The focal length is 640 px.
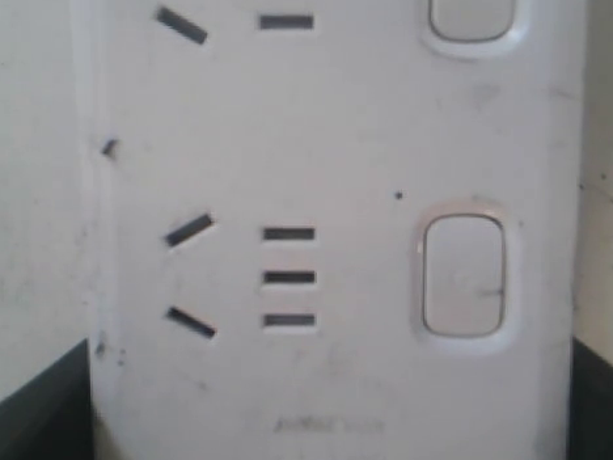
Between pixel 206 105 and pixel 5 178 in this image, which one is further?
pixel 5 178

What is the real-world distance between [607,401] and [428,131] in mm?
40

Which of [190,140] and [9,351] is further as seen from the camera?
[9,351]

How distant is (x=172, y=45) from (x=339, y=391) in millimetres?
47

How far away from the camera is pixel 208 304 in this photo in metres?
0.076

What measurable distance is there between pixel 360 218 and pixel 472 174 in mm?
13

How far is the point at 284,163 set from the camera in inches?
2.83

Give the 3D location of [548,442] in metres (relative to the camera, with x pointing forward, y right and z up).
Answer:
(0.083, 0.031, -0.027)

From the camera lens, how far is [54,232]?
0.116m

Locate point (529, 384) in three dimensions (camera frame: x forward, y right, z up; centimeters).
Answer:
(7.9, 2.7, -1.9)

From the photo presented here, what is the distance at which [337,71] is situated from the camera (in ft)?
0.230

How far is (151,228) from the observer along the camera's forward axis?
0.076 meters

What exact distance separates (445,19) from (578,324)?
0.220 feet

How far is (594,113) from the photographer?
10.6 cm

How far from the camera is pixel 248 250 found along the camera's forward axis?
75 mm

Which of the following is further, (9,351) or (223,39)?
(9,351)

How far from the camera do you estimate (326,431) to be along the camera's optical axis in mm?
84

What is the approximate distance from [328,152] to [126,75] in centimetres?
2.5

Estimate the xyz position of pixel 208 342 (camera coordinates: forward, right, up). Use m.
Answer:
(0.077, -0.012, -0.013)

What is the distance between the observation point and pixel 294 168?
72 mm
